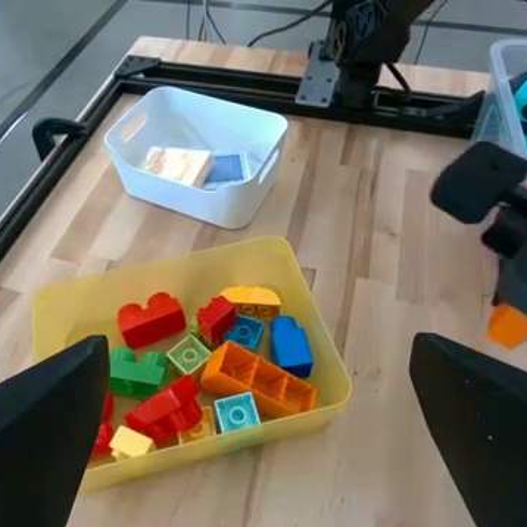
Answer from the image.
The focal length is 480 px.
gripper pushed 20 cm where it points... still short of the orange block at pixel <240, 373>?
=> Yes.
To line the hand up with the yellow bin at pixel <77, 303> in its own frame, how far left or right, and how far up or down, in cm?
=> 15.6 cm left, 14.2 cm down.
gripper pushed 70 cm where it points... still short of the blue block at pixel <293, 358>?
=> No.
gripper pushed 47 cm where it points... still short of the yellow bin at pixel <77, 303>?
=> No.
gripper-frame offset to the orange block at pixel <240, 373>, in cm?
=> 0.6 cm right, 17.1 cm down, 26.3 cm forward.
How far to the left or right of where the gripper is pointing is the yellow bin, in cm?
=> 15.6 cm left.
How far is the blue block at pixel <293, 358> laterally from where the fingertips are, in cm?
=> 5.5 cm right.
